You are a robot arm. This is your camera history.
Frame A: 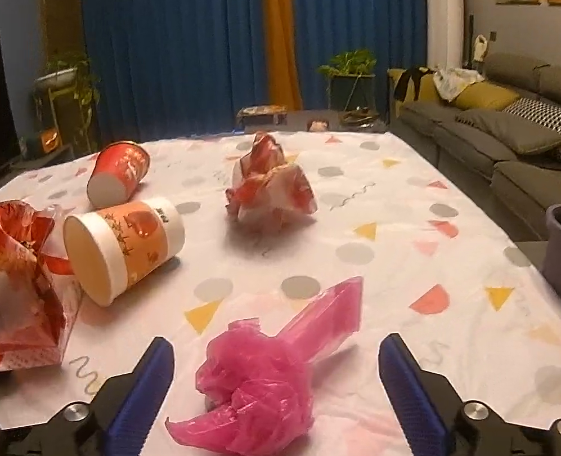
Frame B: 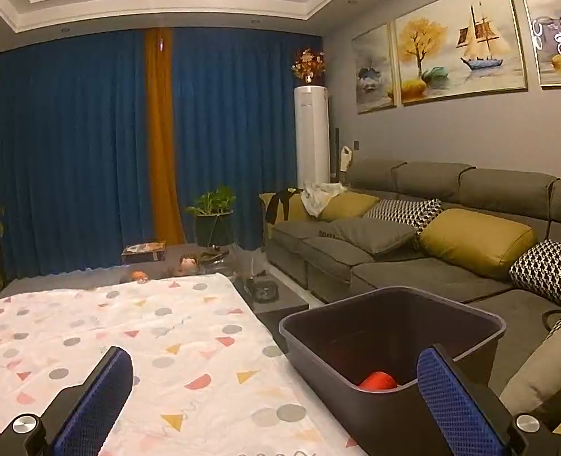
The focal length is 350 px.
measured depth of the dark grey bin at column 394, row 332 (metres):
0.522
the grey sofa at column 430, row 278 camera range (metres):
1.473
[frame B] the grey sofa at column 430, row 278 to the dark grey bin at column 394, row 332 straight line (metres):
1.076
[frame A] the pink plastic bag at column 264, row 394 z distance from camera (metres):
0.121
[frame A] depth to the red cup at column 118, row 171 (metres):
0.360
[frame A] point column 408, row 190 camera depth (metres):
0.387
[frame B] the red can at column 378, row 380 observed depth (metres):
0.442
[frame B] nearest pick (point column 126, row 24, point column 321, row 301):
point column 321, row 301
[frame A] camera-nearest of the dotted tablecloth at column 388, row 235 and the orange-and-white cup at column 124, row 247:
orange-and-white cup
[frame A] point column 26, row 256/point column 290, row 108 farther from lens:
point column 290, row 108
